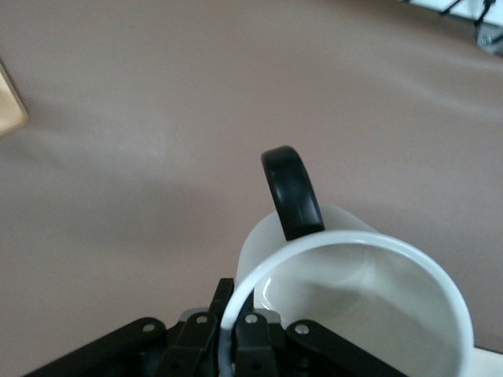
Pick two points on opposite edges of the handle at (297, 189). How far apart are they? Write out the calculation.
Real span ≈ 1.6 cm
Endpoints: (273, 197), (311, 185)
Span in pixels = √((311 - 273)² + (197 - 185)²) = 40 px
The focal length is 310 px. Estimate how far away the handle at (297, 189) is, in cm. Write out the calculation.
Depth = focal length × real span / span in pixels = 310 × 1.6 / 40 = 12.4 cm
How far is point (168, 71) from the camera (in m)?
0.411
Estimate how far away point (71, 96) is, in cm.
40.9
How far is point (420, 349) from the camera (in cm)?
14.1
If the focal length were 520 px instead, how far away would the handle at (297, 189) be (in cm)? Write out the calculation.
Depth = focal length × real span / span in pixels = 520 × 1.6 / 40 = 20.8 cm
